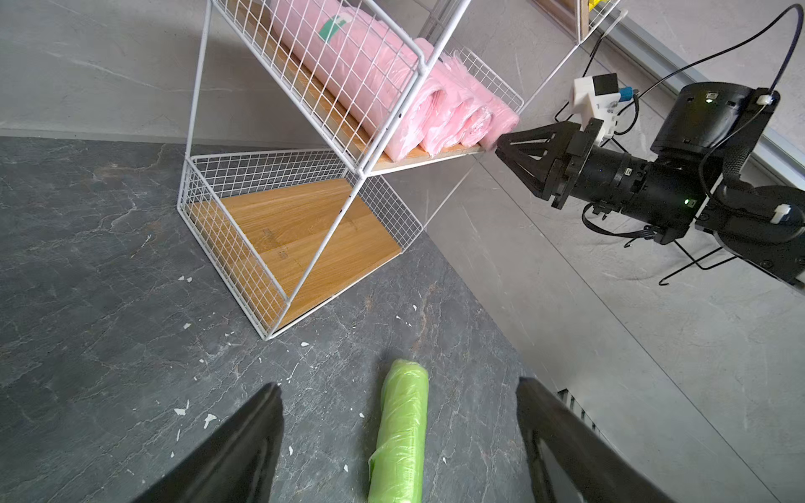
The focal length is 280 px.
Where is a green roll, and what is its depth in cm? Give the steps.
Location: (398, 458)
Edges: (379, 430), (425, 433)
Size in pixels = √((425 − 379)² + (433 − 430)²) = 46 px
Physical size ≈ 5.1 cm
Distance from the camera = focal length × physical size / size in pixels = 280 × 5.1 / 46 = 31.0 cm
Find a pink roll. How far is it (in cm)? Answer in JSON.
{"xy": [348, 47], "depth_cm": 18.8}
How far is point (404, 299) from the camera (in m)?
0.498
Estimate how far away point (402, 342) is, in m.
0.437
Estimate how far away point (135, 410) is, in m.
0.234
